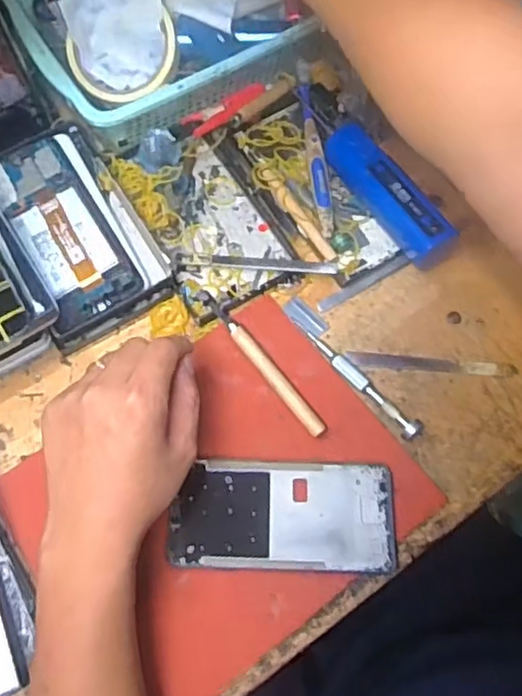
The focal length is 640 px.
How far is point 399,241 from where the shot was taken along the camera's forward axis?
1.679ft

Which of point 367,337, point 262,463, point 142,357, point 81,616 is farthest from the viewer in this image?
point 367,337

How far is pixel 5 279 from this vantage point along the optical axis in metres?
0.437

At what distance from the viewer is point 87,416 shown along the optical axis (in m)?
0.375

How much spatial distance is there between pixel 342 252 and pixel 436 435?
16.1 centimetres

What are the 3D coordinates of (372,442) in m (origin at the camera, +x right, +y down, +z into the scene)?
(0.080, 0.068, 0.468)

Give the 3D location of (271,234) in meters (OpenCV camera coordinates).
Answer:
(0.009, -0.095, 0.534)

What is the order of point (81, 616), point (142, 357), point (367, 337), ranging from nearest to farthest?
point (81, 616)
point (142, 357)
point (367, 337)

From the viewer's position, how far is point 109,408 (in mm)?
370

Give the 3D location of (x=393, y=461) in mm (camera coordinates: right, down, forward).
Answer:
(94, 81, 462)

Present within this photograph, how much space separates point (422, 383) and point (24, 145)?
1.222 feet

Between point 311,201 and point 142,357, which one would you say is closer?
point 142,357

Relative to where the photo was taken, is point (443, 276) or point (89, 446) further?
point (443, 276)

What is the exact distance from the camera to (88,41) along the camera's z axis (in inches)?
21.42

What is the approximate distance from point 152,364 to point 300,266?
0.574ft

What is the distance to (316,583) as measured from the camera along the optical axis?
0.429m

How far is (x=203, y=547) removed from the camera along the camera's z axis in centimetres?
43.5

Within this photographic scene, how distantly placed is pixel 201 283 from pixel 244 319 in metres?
0.048

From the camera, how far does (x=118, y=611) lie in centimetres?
36.7

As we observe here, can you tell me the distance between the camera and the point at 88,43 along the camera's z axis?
0.545 metres

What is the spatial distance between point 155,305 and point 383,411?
0.195 m

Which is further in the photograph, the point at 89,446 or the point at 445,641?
the point at 445,641

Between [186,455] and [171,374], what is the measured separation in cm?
5.1
